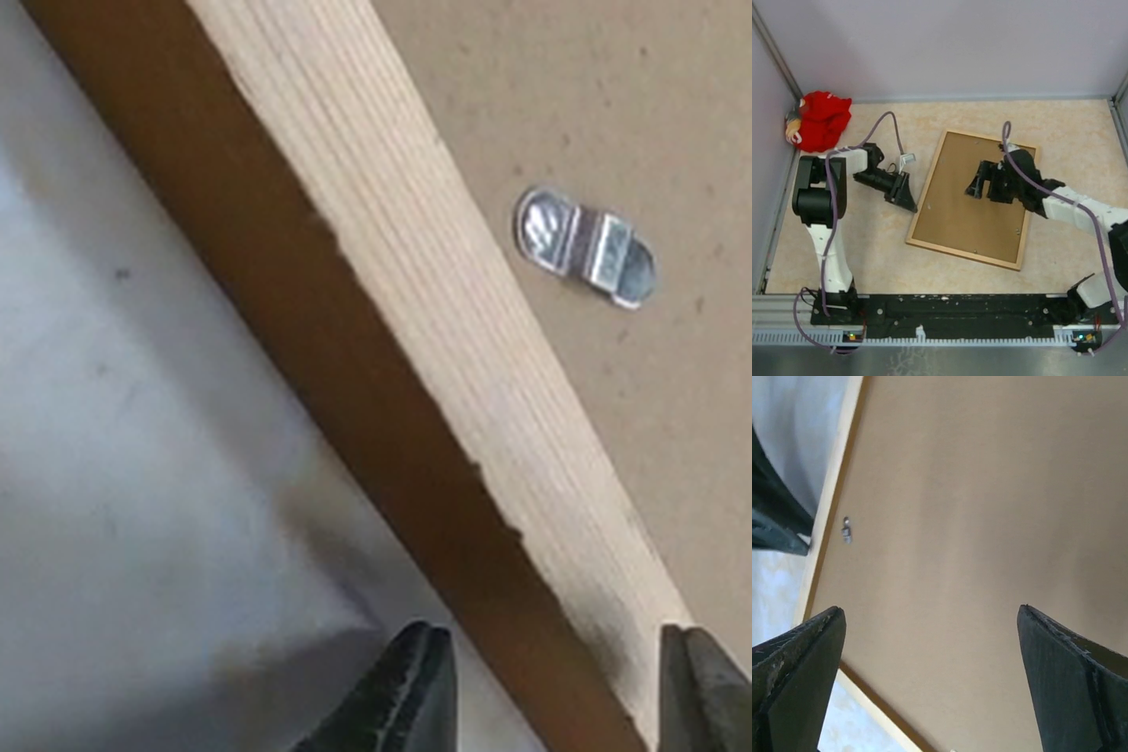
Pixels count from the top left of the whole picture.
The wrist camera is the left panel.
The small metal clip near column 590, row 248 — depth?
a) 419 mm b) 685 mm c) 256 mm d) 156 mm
d
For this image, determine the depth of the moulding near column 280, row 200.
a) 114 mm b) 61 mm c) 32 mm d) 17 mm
a
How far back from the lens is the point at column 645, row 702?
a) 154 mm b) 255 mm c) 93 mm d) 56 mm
a
